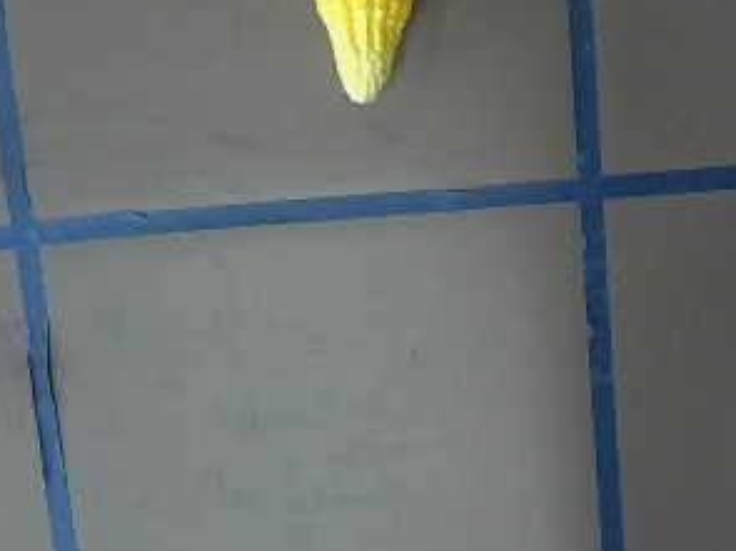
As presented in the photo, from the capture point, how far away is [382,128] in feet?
1.570

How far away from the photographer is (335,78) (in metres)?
0.477

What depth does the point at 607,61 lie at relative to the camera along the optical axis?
464 millimetres

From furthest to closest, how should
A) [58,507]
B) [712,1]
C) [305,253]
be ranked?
[58,507], [305,253], [712,1]

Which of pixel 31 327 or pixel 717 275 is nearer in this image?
pixel 717 275

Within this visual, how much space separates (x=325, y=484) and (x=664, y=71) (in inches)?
9.00

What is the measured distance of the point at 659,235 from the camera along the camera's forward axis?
1.558 ft

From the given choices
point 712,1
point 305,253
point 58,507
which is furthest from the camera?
point 58,507

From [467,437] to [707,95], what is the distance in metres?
0.176

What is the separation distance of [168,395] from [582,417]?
17.9cm

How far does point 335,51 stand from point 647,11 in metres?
0.128

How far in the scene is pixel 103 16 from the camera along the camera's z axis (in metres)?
0.481

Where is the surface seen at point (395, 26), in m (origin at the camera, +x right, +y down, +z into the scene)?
(0.011, -0.097, 0.444)

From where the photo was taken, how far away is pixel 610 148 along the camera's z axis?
470 millimetres

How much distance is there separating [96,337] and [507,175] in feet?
0.624

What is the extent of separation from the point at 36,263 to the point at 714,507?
12.20 inches

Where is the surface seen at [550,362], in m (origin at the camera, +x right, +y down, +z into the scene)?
(0.078, 0.037, 0.490)

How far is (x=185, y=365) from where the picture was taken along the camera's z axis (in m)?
0.505

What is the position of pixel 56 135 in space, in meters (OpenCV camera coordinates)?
(-0.131, -0.059, 0.492)

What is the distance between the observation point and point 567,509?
501 millimetres

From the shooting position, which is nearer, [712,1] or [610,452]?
[712,1]

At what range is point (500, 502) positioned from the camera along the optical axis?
50.3cm
